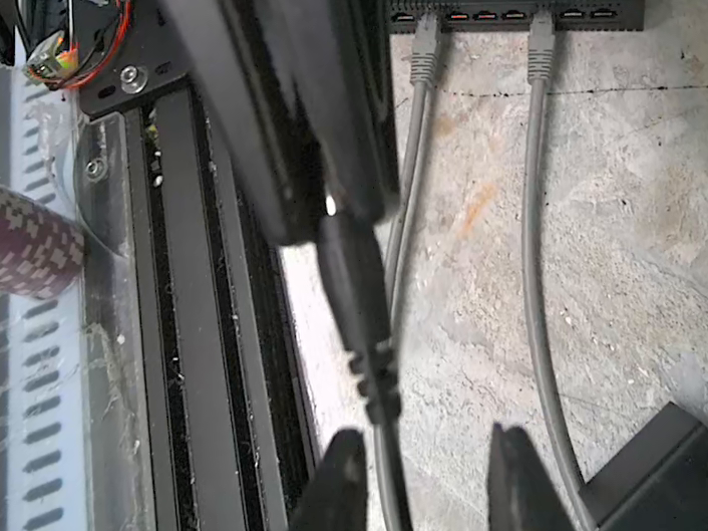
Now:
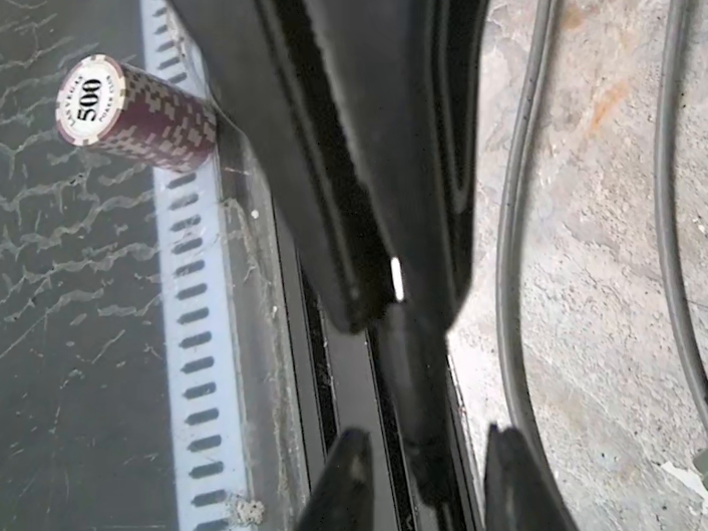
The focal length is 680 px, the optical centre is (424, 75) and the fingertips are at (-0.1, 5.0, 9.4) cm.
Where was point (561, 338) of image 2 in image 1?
[439, 446]
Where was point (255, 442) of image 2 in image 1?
out of view
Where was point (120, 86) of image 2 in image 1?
out of view
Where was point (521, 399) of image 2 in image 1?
[401, 519]
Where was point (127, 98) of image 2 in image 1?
out of view
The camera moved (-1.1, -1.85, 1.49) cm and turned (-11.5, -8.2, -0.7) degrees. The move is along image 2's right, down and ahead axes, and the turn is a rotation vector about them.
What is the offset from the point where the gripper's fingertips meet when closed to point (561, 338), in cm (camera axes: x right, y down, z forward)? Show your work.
In image 1: (439, 446)
Lens distortion: small, but non-square pixels can throw off triangulation
Depth by eye ≈ 28.4 cm
Right of the camera ≈ 5.7 cm
Down from the camera ≈ 10.3 cm
Offset = (right, down, depth) - fingertips = (5.7, 10.3, 28.4) - (-0.1, 5.0, 9.4) = (5.8, 5.3, 19.0) cm
Between the fingers? no
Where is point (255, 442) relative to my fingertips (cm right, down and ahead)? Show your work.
In image 1: out of view, so can't triangulate
Depth by eye ≈ 31.4 cm
Right of the camera ≈ -7.9 cm
Down from the camera ≈ 15.9 cm
Offset = (right, down, depth) - fingertips = (-7.9, 15.9, 31.4) - (-0.1, 5.0, 9.4) = (-7.8, 10.9, 22.0) cm
Between the fingers? no
